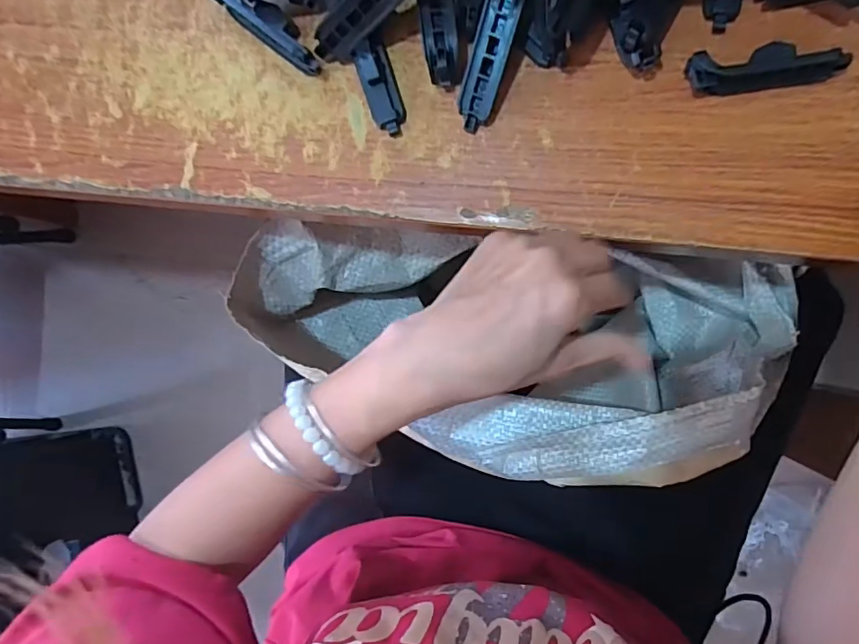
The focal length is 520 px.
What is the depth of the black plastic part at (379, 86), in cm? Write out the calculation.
Opposite edges: (366, 40), (397, 136)
True span: about 5.5 cm
Span in the image = sqrt((397 - 366)^2 + (136 - 40)^2) = 101 px
Depth = focal length * true span / span in the image = 520 * 5.5 / 101 = 28.3 cm
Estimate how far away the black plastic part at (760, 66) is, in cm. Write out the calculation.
Opposite edges: (685, 77), (852, 55)
True span: about 8.5 cm
Span in the image = sqrt((852 - 685)^2 + (77 - 55)^2) = 168 px
Depth = focal length * true span / span in the image = 520 * 8.5 / 168 = 26.3 cm
